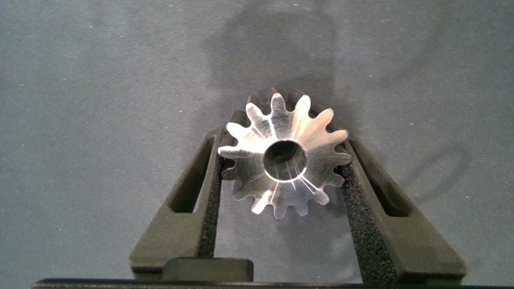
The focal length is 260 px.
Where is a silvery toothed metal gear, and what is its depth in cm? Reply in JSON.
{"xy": [284, 156], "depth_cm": 11.5}
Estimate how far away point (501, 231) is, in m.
0.152
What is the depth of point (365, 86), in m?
0.127
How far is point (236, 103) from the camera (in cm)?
13.2
